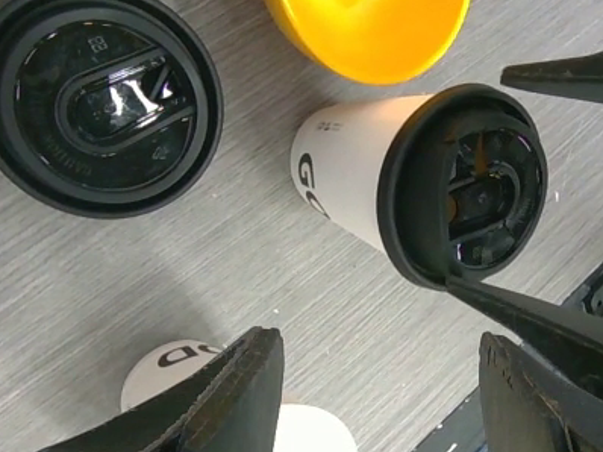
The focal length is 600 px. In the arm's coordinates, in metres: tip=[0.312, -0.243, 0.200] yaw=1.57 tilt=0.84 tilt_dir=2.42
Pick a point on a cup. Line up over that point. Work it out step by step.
Cup: pixel (432, 178)
Going straight down, the gripper lands at: (159, 217)
Error right in the picture ≈ 0.071 m
Error up in the picture ≈ 0.027 m
Picture right, in the arm's axes = (cos(yaw), sin(yaw)) = (cos(1.57), sin(1.57)) = (0.001, 1.000)
Picture up, in the arm's axes = (-sin(yaw), cos(yaw)) = (-1.000, 0.001)
Move = error right * picture right + error up * picture up = 0.071 * (0.001, 1.000) + 0.027 * (-1.000, 0.001) = (-0.027, 0.071) m
Target = tip + move = (0.312, -0.243) + (-0.027, 0.071) = (0.285, -0.172) m
Distance to move = sqrt((-0.027)^2 + 0.071^2) = 0.076 m
Lined up before moving (within 0.02 m)? 0.076 >= 0.02, so no
